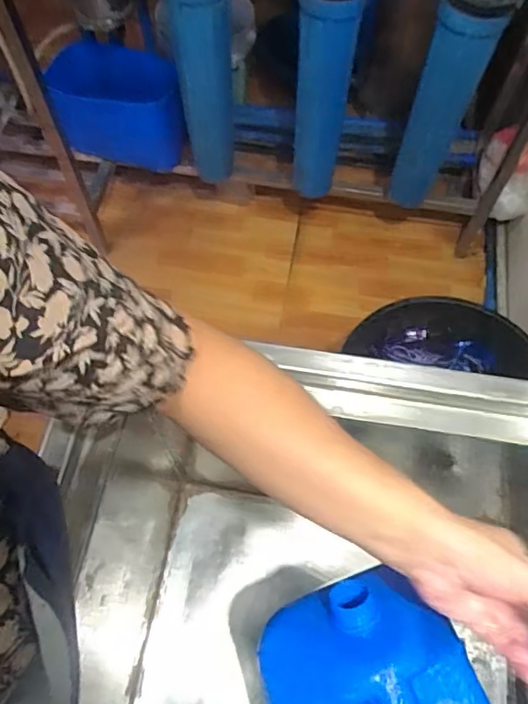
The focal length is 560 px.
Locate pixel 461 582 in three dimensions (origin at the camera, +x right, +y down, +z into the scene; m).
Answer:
(0.127, 0.148, 0.357)

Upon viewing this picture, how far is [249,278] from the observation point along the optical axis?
1.71 metres

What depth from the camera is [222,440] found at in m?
0.39

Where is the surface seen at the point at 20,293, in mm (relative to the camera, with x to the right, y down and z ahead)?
(-100, -24, 228)

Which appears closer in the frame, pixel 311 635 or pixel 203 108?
pixel 311 635

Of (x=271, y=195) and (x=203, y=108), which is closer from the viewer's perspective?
(x=203, y=108)

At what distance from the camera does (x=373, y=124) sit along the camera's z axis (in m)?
1.63

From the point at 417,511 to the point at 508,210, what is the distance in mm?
1449

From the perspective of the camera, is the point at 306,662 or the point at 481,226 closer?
the point at 306,662

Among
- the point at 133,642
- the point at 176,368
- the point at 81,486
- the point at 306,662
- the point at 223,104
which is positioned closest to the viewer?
the point at 176,368

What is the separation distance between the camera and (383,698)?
38.4 cm

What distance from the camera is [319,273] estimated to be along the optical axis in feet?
5.69

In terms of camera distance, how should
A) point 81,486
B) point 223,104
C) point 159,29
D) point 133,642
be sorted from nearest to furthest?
point 81,486, point 133,642, point 223,104, point 159,29

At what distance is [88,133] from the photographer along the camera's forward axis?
1533 mm

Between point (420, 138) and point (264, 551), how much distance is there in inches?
34.76

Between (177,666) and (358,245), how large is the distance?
1.33m

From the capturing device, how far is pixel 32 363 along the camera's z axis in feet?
0.80

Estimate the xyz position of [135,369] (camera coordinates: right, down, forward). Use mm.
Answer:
(-74, 10, 319)

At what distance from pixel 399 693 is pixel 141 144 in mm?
1481

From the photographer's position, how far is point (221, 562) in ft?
2.75

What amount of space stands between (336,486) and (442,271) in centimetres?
141.6

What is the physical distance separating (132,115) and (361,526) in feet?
4.50

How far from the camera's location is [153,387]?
0.35 m
